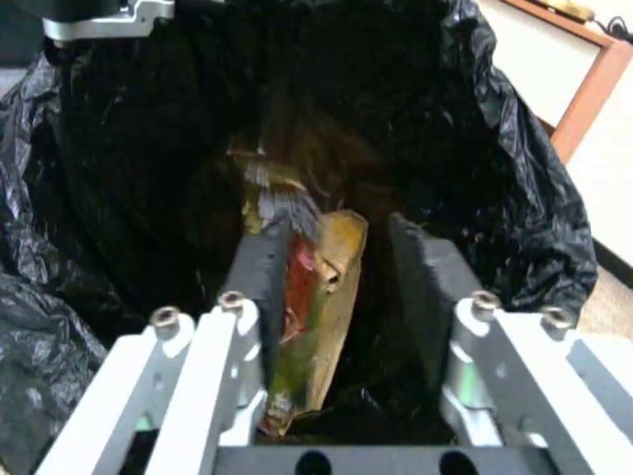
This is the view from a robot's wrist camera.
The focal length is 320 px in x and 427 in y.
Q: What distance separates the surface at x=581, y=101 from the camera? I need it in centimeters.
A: I'd estimate 78.5cm.
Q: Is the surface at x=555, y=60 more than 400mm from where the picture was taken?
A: yep
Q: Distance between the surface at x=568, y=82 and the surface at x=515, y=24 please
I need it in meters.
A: 0.173m or so.
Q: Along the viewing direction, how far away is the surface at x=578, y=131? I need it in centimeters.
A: About 90.9cm.
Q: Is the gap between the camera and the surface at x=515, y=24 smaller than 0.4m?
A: nope
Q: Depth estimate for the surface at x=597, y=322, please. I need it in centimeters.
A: It's about 84.8cm away.
